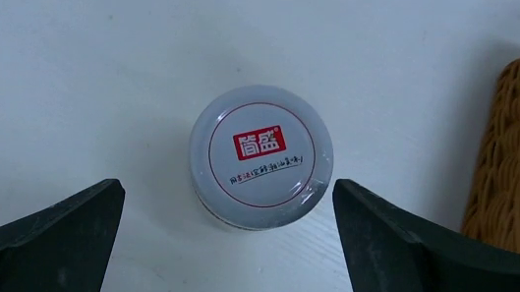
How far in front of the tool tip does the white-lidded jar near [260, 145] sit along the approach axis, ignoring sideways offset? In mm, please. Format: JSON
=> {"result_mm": 20}
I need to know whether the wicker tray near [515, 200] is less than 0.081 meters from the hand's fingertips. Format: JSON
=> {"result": false}
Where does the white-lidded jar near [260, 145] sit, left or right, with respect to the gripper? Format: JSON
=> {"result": "right"}
